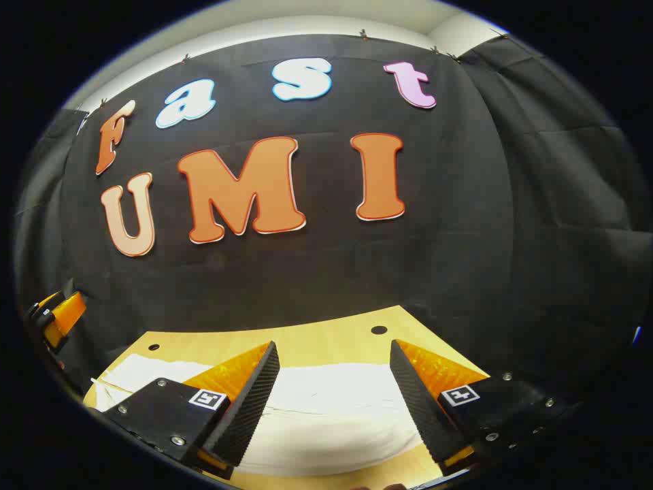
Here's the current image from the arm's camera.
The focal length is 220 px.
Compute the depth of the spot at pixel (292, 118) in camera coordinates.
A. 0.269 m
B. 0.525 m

B

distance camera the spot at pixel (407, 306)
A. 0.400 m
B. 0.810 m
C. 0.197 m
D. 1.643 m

B

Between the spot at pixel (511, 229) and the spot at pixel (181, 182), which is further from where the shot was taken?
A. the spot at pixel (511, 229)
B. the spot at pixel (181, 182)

A

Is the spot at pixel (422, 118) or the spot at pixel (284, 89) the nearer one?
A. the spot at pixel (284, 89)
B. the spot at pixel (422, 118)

A

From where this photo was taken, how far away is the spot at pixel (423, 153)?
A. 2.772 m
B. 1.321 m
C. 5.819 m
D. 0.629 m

D

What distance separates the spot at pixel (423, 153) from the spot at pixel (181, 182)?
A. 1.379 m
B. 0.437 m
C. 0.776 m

C

